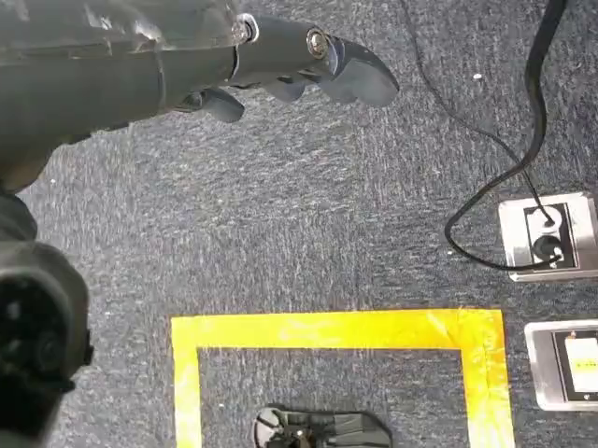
Tell me how far into the scene the surface at (256,228) sits, measured from the camera.
around 53.3 centimetres
Let me know the depth of the surface at (177,205).
around 58.6 centimetres
Would you say the surface at (346,158) sits under 30 centimetres away from the camera? Write 1 for yes and 0 for no.
0
The surface at (306,404) — depth?
around 48.1 centimetres
